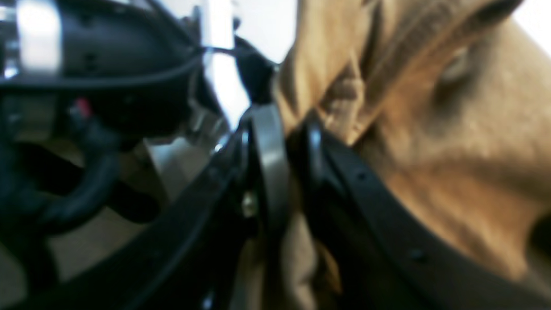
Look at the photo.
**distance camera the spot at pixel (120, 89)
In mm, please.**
130

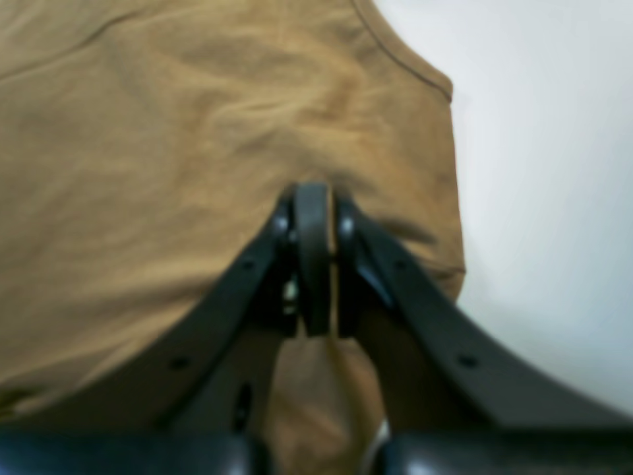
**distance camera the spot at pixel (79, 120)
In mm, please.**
197

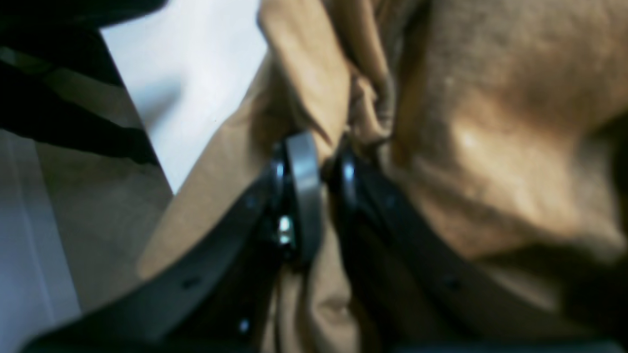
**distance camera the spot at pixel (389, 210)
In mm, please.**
77

